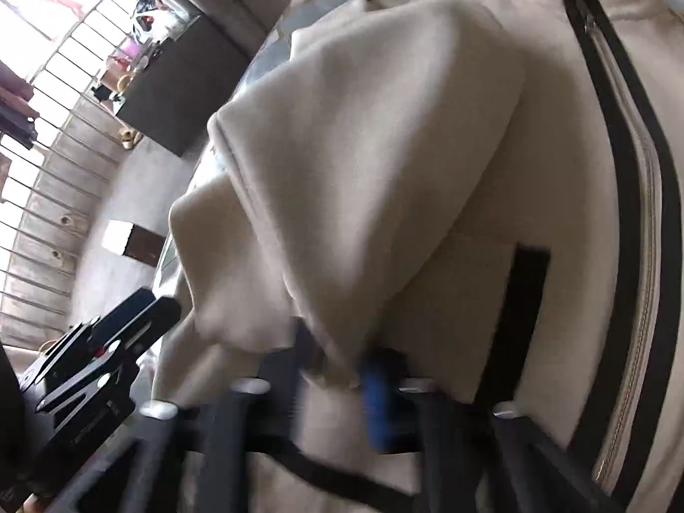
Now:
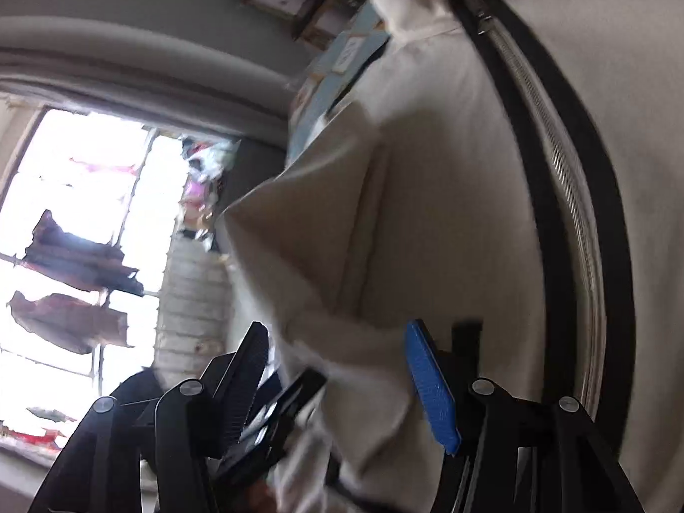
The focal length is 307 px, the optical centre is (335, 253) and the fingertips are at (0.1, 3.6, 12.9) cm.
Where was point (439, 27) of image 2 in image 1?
[543, 0]
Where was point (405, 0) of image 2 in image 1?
out of view
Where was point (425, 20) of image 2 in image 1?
out of view
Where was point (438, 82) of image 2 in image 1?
[525, 35]
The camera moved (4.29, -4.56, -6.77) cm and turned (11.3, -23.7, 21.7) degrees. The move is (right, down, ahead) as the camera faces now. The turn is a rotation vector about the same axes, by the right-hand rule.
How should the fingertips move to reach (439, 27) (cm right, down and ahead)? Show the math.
In image 1: (543, 0)
Lens distortion: too large to triangulate
Depth ≈ 17.0 cm
Right of the camera ≈ 7.6 cm
Down from the camera ≈ -16.6 cm
Offset = (right, down, depth) - fingertips = (7.6, -16.6, 17.0) - (0.1, 3.6, 12.9) = (7.5, -20.2, 4.1) cm
Between the fingers? no
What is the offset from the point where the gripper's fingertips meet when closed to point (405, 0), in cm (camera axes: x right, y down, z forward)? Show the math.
In image 1: out of view, so can't triangulate
Depth ≈ 16.7 cm
Right of the camera ≈ 5.3 cm
Down from the camera ≈ -18.9 cm
Offset = (right, down, depth) - fingertips = (5.3, -18.9, 16.7) - (0.1, 3.6, 12.9) = (5.2, -22.5, 3.8) cm
Between the fingers? no
